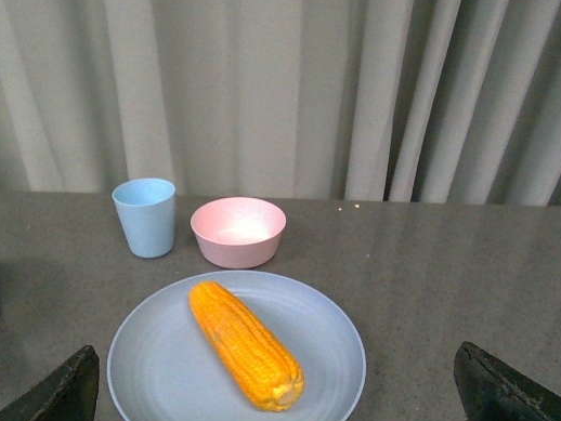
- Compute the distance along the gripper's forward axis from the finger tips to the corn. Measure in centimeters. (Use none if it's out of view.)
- Approximately 20.0 centimetres.
